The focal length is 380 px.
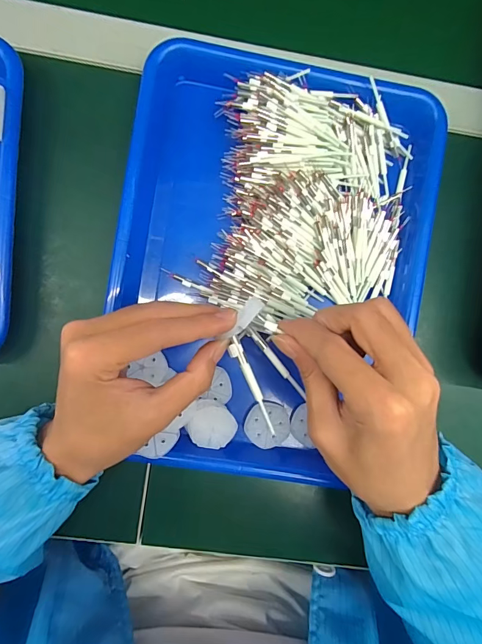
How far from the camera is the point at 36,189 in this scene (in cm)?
31.4

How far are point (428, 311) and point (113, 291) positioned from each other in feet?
0.97

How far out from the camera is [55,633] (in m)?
0.26

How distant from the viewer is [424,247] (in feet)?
1.02

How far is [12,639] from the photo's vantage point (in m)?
0.28

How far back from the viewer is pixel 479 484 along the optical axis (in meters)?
0.24

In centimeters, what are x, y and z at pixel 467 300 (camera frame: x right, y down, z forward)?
(20.6, -1.9, 34.8)

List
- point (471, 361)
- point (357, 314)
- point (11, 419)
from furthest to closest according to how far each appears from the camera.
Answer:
point (471, 361), point (11, 419), point (357, 314)

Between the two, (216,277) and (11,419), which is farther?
(216,277)

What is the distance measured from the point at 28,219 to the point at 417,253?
0.32 metres

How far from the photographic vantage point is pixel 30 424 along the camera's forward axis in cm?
25.2

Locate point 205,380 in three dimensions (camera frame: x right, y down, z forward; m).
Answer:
(-0.021, 0.035, 0.228)

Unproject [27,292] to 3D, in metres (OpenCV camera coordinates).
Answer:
(-0.178, -0.024, 0.317)

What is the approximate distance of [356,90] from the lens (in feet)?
1.01

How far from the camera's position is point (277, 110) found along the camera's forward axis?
285 mm

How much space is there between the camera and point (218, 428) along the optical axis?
1.005 ft

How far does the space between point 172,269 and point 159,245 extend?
0.02m

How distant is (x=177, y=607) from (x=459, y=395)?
1.065 feet

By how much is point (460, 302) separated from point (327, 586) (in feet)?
0.91

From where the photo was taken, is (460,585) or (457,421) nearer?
(460,585)

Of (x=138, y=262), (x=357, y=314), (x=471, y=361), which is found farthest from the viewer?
(x=471, y=361)

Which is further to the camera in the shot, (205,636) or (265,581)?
(265,581)

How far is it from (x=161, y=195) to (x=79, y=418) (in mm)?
193
